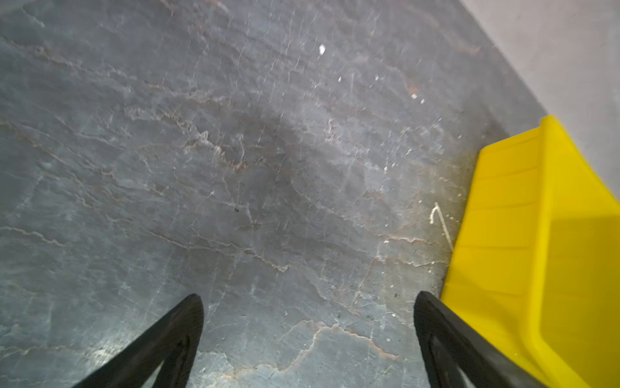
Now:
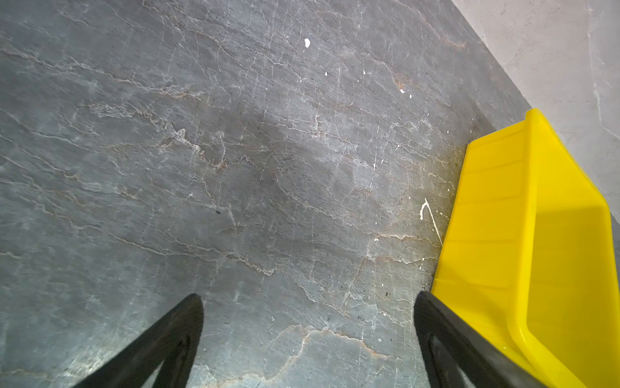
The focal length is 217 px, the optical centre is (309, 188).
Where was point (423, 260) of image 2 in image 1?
[433, 263]
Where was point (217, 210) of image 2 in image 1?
[236, 208]
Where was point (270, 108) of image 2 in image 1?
[286, 112]
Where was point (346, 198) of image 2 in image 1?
[357, 200]
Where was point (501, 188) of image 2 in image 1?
[514, 194]
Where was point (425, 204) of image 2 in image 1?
[436, 208]
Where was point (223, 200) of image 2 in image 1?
[242, 198]
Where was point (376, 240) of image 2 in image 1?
[386, 241]
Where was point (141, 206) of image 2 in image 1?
[168, 202]
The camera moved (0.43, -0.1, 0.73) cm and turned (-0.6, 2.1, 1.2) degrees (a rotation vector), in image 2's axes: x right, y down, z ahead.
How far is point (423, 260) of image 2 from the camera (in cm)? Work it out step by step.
In image 1: (433, 263)
Lens distortion: small
Without the rotation = (433, 263) rotated by (0.6, -2.1, -1.2) degrees = (424, 257)
Parallax in y = 257 − 260 = -3 px, too small to triangulate
Depth ≈ 22.4 cm
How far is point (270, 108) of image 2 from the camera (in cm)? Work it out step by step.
In image 1: (286, 112)
Lens distortion: small
Without the rotation = (286, 112) rotated by (0.6, -2.1, -1.2) degrees = (276, 110)
Parallax in x = 276 − 270 = 6 px, too small to triangulate
Depth ≈ 18.6 cm
